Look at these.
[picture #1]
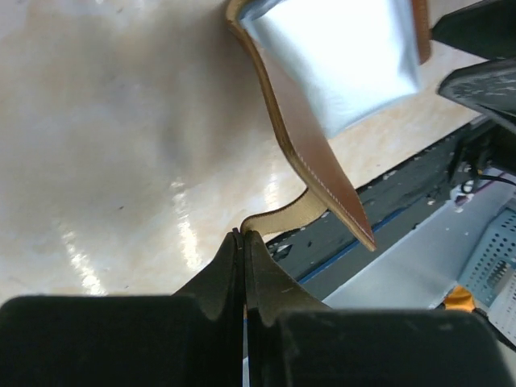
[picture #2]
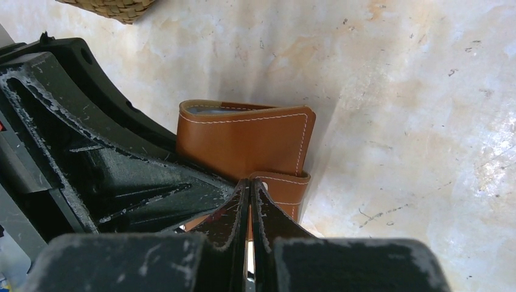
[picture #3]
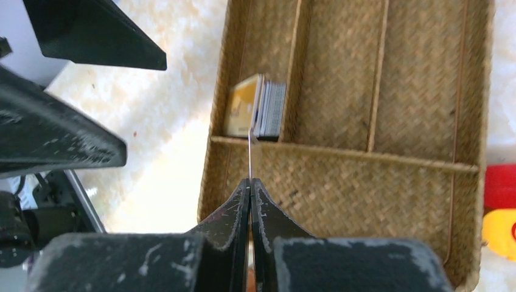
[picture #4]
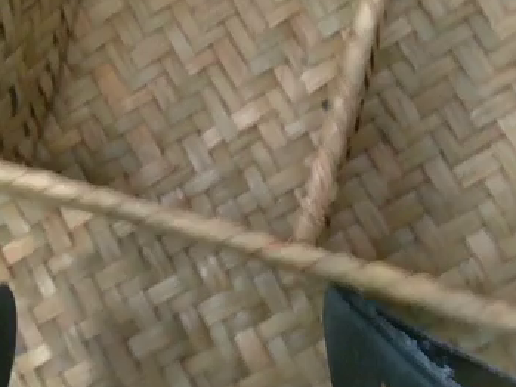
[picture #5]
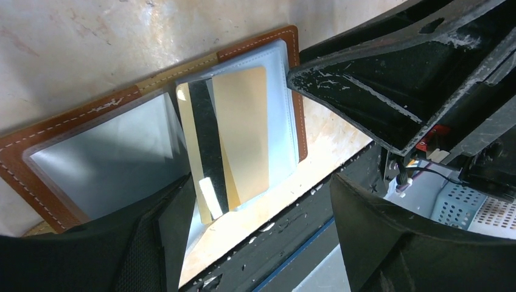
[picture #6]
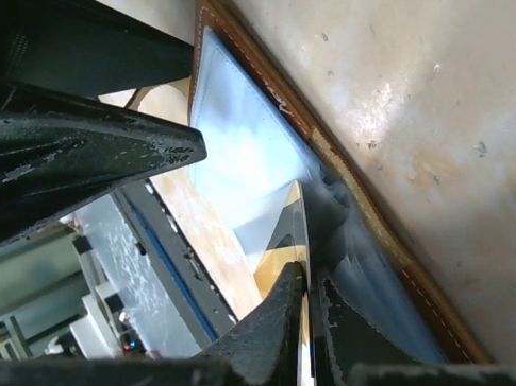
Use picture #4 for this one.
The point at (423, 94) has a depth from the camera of 17.6 centimetres.
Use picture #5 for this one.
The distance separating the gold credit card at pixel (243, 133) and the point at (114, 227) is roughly 9.2 centimetres.
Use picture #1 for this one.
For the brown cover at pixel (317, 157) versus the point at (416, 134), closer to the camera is the brown cover at pixel (317, 157).
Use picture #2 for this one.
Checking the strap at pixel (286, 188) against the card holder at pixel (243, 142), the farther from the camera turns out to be the strap.
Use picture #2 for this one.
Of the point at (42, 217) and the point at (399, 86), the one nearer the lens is the point at (42, 217).
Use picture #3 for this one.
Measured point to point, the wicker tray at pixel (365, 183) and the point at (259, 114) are 13.7 centimetres apart.
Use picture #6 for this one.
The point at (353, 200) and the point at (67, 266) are 464.2 centimetres apart.
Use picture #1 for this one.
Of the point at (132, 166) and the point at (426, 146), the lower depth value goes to the point at (132, 166).
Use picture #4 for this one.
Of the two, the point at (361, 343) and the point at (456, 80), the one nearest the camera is the point at (361, 343).
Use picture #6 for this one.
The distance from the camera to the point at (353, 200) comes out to 12.3 centimetres.
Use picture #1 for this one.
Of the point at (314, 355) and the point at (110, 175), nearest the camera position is the point at (314, 355).
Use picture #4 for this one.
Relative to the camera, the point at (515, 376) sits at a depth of 16.1 centimetres.
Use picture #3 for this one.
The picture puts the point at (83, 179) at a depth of 42.5 centimetres.
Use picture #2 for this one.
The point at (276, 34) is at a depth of 16.8 centimetres.
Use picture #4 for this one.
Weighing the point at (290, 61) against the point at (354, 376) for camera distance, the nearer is the point at (354, 376).
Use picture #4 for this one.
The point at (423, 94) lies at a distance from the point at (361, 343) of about 8.1 centimetres.
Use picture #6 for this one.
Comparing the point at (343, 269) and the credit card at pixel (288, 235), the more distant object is the credit card at pixel (288, 235).
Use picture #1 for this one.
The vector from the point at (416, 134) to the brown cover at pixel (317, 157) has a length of 21.6 centimetres.
